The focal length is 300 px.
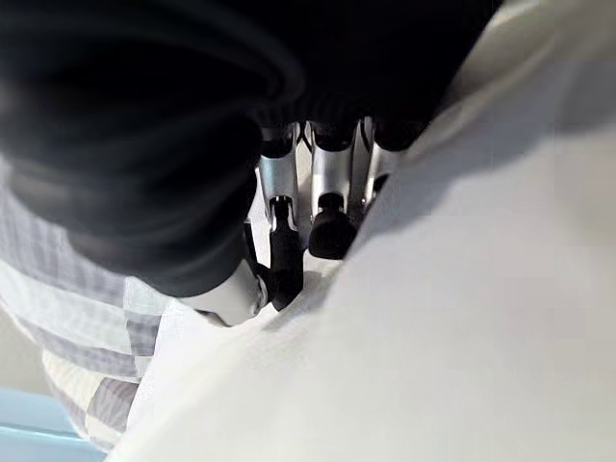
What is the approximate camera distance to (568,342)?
0.292 ft

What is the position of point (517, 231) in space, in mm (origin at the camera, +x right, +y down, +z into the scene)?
(76, -5, 103)

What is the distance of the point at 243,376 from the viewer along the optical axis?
13.9 centimetres

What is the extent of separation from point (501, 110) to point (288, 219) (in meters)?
0.097

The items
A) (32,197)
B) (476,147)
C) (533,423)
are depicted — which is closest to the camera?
(32,197)

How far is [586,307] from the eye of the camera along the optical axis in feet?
0.297

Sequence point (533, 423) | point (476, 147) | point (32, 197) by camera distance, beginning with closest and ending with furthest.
point (32, 197) < point (533, 423) < point (476, 147)

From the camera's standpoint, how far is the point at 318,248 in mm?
134

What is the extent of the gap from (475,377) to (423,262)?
41mm

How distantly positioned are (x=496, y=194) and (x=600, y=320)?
0.160ft

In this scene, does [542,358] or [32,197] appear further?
[542,358]

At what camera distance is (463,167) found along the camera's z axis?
0.392ft

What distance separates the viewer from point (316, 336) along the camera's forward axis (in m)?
0.127

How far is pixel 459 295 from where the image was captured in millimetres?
104

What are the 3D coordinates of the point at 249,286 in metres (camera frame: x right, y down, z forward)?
(-0.015, 0.014, 0.101)

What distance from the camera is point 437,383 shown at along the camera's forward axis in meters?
0.097

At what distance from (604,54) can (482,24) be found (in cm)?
6.9

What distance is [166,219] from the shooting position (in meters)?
0.062

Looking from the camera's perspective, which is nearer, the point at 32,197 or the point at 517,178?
the point at 32,197

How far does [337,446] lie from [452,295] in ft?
0.212

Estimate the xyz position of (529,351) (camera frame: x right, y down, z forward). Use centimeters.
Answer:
(7.1, 3.2, 9.1)

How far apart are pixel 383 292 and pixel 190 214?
0.271ft

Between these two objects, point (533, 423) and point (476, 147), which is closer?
point (533, 423)
